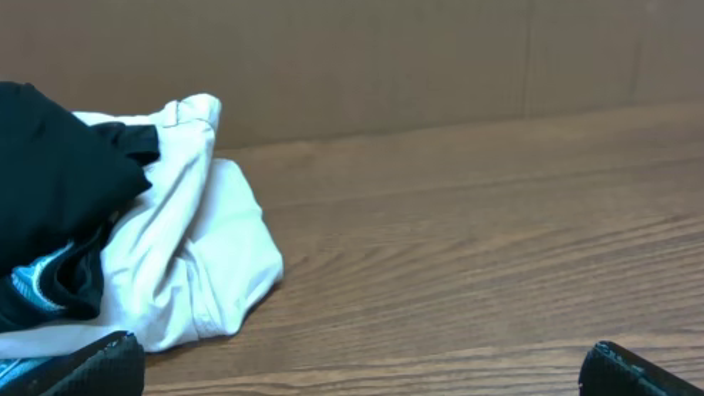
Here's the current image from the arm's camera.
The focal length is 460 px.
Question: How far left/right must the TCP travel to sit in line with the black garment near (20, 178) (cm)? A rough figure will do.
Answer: 22 centimetres left

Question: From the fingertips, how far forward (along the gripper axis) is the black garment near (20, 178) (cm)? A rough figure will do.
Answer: 20 centimetres

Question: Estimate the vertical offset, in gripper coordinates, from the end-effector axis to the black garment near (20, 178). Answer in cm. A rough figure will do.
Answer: 5 centimetres down

